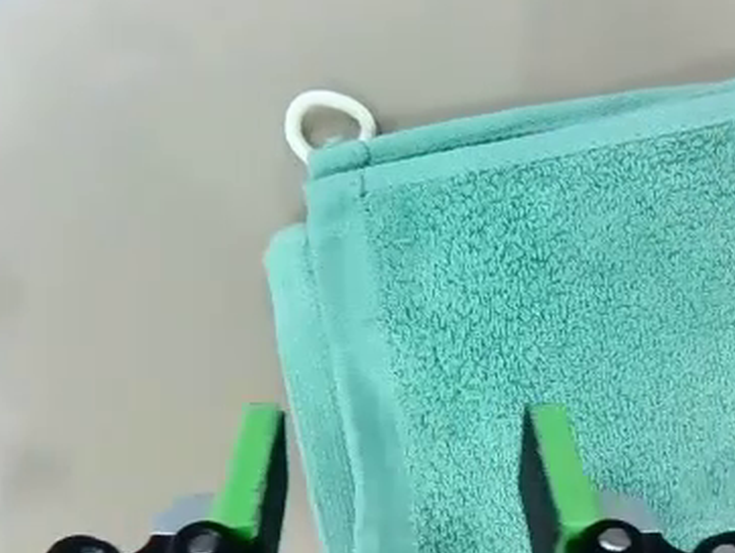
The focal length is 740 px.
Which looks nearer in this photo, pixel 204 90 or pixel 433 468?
pixel 433 468

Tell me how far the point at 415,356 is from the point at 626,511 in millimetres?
118

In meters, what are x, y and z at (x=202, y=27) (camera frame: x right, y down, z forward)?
(-0.059, -0.087, 0.245)

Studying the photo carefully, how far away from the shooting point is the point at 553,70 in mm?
205

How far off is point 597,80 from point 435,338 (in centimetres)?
9.1

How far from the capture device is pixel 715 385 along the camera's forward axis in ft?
0.634

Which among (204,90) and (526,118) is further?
(204,90)

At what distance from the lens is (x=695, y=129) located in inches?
7.20

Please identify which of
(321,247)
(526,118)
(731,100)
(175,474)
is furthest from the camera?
(175,474)

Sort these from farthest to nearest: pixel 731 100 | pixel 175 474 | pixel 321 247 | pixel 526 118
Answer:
pixel 175 474, pixel 321 247, pixel 526 118, pixel 731 100

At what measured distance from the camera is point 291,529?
0.816 feet

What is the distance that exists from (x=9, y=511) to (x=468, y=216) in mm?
250

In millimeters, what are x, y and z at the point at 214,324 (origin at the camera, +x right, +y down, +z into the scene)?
(-53, 17, 252)

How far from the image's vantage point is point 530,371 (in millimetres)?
211

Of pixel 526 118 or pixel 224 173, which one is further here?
pixel 224 173

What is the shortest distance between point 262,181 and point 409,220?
0.054m

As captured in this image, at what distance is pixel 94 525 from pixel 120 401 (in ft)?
0.199

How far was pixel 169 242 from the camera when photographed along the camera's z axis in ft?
0.838

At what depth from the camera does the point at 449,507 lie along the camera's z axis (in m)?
0.215

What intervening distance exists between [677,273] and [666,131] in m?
0.040

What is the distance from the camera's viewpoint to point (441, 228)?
0.215m

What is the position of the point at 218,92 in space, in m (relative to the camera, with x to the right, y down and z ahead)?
(-0.052, -0.063, 0.244)

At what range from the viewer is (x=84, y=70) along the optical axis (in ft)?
0.868
